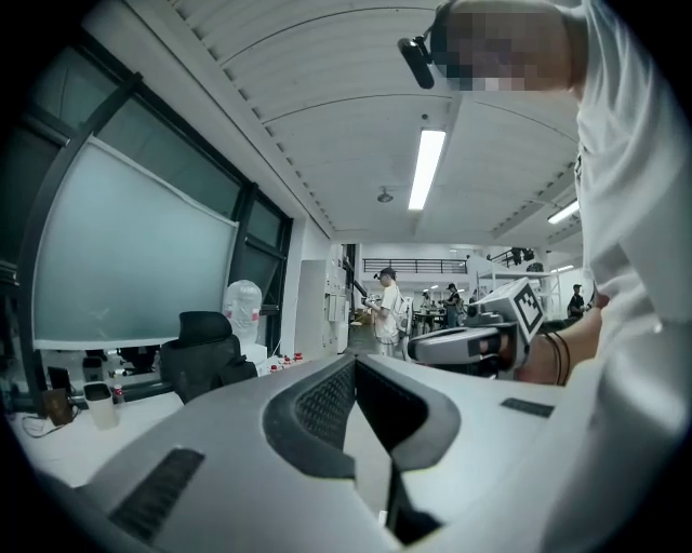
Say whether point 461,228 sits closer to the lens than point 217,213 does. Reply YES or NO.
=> NO.
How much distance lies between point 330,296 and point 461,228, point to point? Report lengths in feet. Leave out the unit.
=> 10.2
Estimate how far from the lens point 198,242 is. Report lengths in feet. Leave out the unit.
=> 3.8
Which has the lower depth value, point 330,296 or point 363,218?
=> point 330,296
